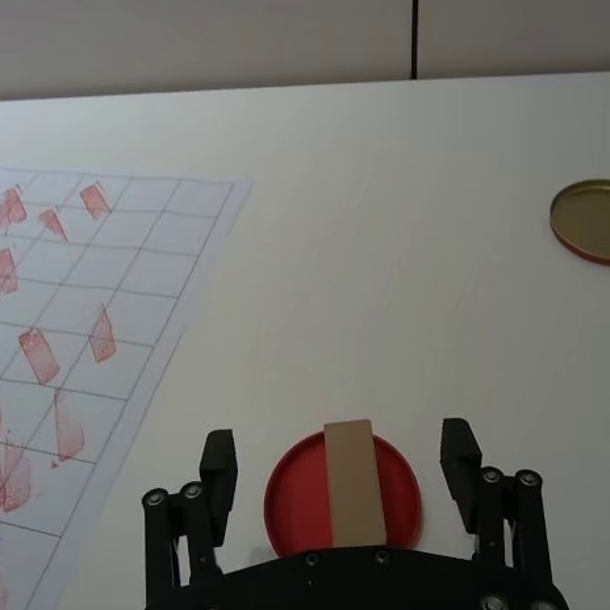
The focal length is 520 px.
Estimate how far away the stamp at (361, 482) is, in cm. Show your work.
Actual span ≈ 1.8 cm
Opposite edges: (329, 485), (379, 481)
Span in pixels = √((379 - 329)² + (485 - 481)²) = 50 px
Depth = focal length × actual span / span in pixels = 520 × 1.8 / 50 = 18.7 cm
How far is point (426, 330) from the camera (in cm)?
26.2
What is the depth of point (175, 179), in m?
0.350
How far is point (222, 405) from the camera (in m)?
0.250
